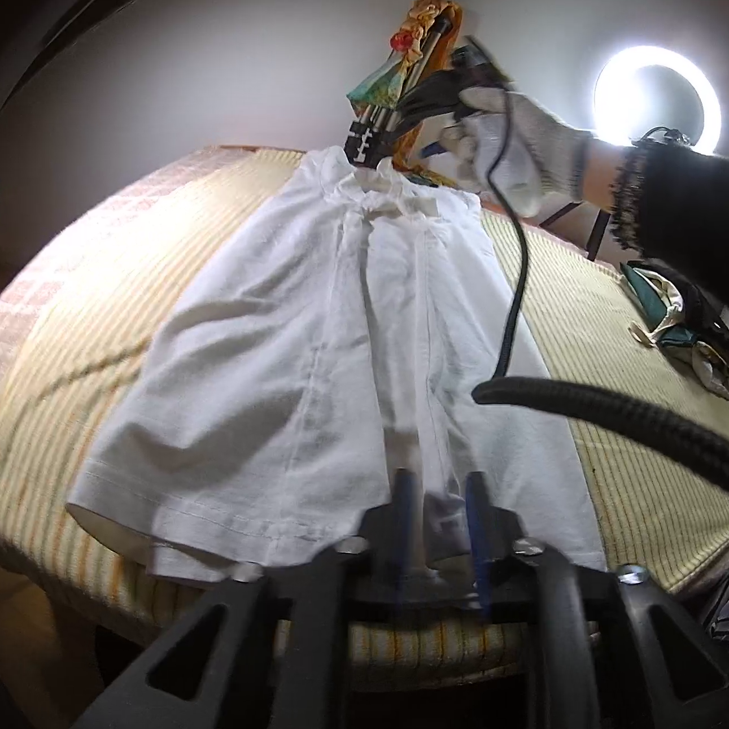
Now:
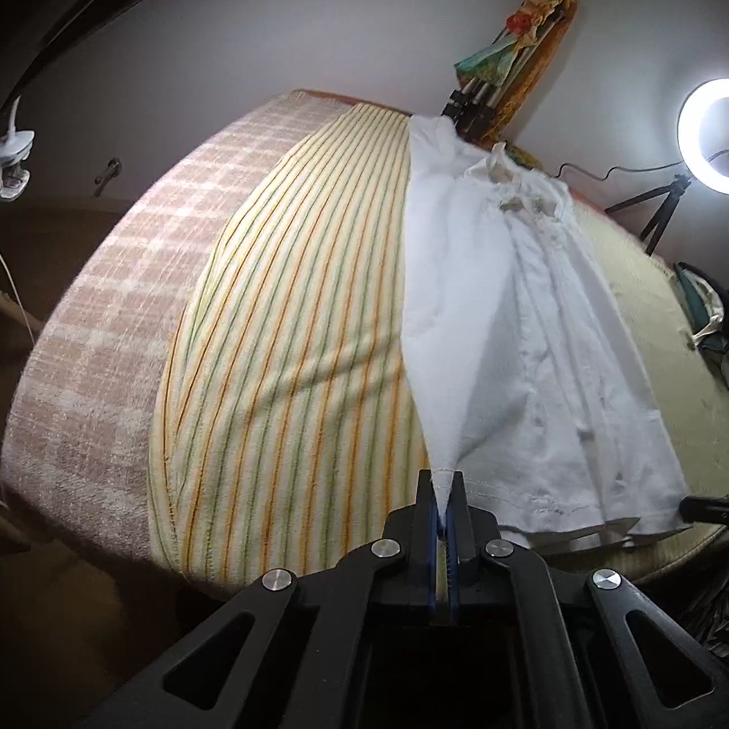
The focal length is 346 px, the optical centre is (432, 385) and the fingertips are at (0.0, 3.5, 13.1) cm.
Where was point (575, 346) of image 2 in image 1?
[414, 332]
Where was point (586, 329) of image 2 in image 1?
[447, 315]
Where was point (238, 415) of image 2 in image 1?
[33, 397]
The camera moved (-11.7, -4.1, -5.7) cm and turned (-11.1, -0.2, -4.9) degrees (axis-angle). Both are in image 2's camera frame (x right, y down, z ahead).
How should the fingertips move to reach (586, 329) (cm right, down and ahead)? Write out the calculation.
In image 1: (447, 315)
Lens distortion: too large to triangulate
Depth ~ 27.8 cm
Right of the camera ~ 13.5 cm
Down from the camera ~ -4.9 cm
Offset = (right, down, depth) - fingertips = (13.5, -4.9, 27.8) - (0.0, 3.5, 13.1) = (13.5, -8.4, 14.7) cm
Would closing now pinch that exact spot? no
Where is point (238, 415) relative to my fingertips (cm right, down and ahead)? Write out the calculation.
In image 1: (33, 397)
Lens distortion: too large to triangulate
Depth ~ 13.9 cm
Right of the camera ~ -8.8 cm
Down from the camera ~ 1.4 cm
Offset = (right, down, depth) - fingertips = (-8.8, 1.4, 13.9) - (0.0, 3.5, 13.1) = (-8.8, -2.1, 0.8) cm
Would closing now pinch that exact spot? no
